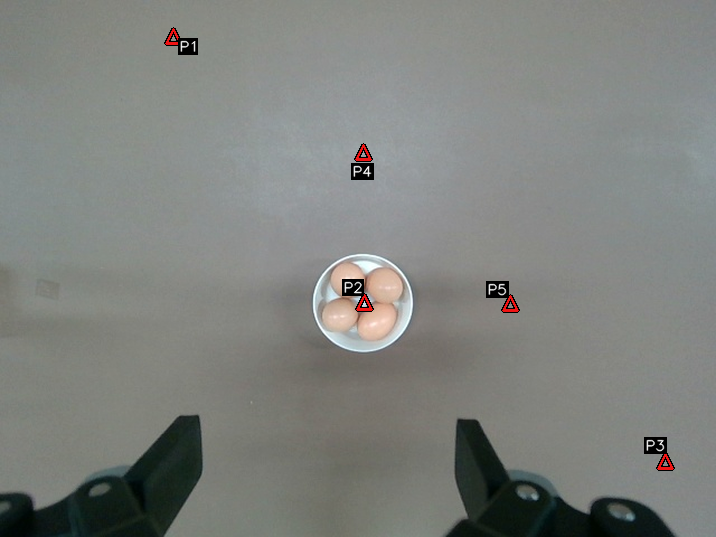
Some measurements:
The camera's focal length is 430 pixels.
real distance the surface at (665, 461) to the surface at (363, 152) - 23 inches.
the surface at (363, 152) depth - 21 inches.
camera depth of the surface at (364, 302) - 21 inches.
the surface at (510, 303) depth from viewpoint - 22 inches.
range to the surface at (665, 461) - 24 inches.
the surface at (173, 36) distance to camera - 21 inches.
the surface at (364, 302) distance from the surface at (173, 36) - 16 inches.
